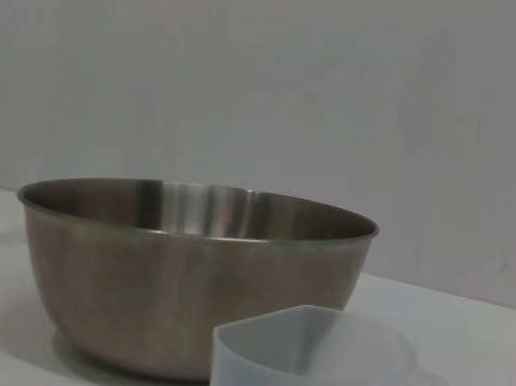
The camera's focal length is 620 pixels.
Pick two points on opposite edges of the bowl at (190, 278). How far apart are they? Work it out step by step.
Real span ≈ 18.2 cm
Opposite edges: (31, 267), (350, 296)
Apparent span = sqrt((350 - 31)^2 + (296 - 267)^2) = 320 px
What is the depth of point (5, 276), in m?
0.492
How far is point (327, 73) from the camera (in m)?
0.662
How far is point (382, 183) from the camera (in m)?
0.642
